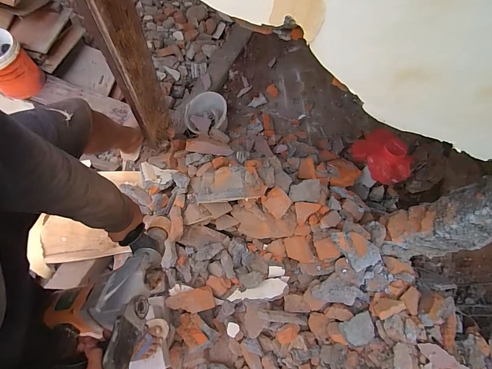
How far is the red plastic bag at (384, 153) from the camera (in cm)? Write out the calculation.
Endpoints: (365, 135), (406, 179)
Real size ≈ 27.0 cm
Size in pixels = √((406 − 365)² + (179 − 135)²) = 60 px
Focal length ≈ 290 px
Distance from the camera = focal length × real size / size in pixels = 290 × 27.0 / 60 = 130.5 cm
